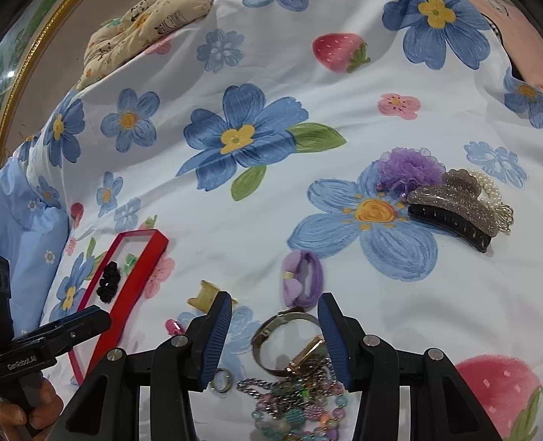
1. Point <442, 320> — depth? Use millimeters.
120 millimeters
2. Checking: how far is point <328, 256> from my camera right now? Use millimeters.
197 millimeters
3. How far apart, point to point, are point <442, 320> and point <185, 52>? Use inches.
24.2 inches
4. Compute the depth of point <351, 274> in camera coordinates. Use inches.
7.0 inches
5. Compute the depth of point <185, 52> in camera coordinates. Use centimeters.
38.8 centimeters
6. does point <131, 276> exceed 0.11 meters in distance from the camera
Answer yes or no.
yes
